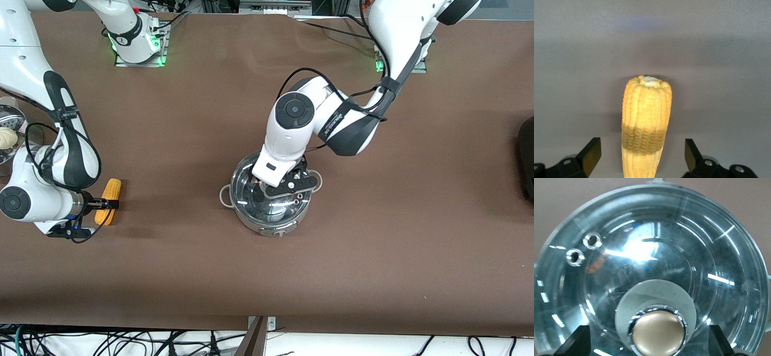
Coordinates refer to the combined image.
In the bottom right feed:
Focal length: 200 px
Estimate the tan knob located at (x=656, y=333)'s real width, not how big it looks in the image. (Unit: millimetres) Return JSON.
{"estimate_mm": 38}
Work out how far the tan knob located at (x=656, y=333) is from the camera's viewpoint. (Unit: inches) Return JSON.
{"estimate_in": 5.9}
